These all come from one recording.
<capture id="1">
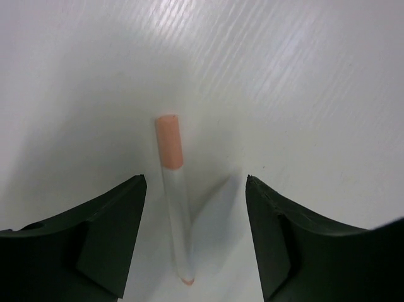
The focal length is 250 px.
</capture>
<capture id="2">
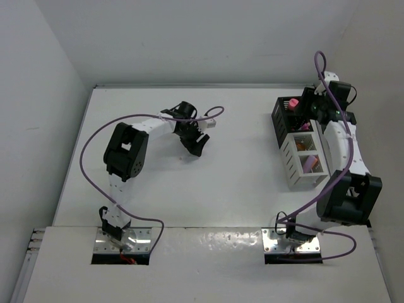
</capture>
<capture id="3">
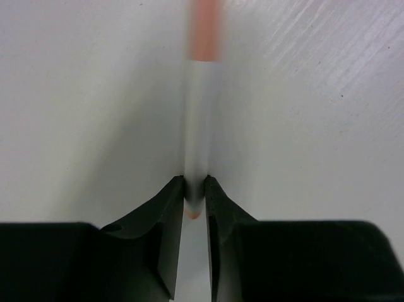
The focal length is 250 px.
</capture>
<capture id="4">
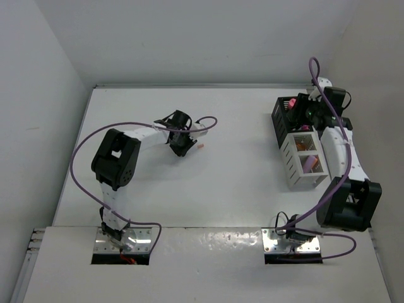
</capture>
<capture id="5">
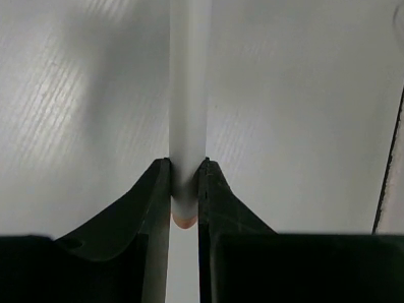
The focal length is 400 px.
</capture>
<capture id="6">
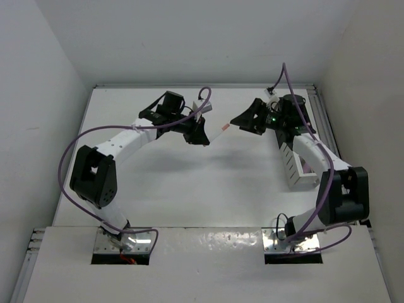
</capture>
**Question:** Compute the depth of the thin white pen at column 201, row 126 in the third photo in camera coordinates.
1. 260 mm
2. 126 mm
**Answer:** 2

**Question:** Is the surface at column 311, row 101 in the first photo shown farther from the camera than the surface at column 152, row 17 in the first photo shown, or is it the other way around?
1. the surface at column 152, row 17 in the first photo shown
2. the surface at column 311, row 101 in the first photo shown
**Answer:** 2

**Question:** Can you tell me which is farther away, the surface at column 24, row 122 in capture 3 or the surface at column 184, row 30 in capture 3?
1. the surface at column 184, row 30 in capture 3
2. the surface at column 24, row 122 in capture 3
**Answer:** 2

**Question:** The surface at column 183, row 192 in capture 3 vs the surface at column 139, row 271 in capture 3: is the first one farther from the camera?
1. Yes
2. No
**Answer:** 1

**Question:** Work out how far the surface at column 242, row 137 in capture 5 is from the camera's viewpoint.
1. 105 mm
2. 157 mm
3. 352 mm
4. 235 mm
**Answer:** 3

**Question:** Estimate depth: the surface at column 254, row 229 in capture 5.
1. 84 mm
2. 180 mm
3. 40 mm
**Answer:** 1

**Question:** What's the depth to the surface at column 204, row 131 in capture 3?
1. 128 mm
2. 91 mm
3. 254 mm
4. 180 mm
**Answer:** 1

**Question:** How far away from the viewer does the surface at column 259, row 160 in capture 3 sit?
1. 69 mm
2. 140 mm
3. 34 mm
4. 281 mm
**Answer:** 2

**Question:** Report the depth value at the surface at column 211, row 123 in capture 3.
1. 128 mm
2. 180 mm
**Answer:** 1

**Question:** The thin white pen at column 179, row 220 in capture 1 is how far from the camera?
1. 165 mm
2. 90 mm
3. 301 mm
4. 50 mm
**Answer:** 1

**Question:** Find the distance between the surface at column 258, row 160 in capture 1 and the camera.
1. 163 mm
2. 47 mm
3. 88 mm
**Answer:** 1

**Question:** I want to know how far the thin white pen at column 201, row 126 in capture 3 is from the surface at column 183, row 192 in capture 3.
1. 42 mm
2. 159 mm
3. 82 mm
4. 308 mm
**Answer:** 1

